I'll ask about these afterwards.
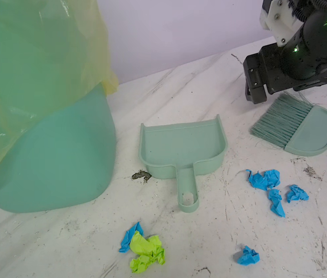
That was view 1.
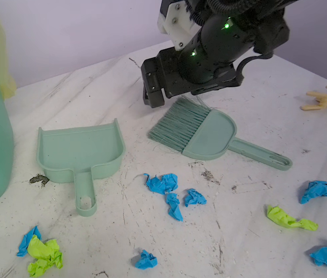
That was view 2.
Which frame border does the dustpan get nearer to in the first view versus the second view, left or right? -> right
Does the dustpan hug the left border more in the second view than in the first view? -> yes
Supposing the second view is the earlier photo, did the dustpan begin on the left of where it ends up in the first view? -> yes
